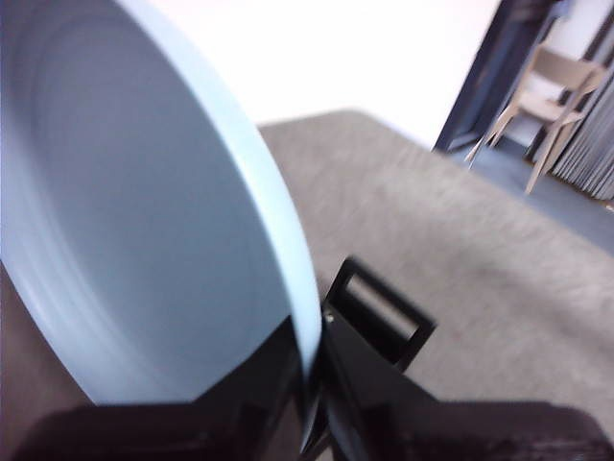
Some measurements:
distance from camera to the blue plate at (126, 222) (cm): 15.7
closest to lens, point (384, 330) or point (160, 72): point (160, 72)
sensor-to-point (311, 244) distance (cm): 61.8
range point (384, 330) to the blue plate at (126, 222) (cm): 36.7
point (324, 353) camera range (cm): 10.5
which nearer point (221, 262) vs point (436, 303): point (221, 262)
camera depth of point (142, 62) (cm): 11.8
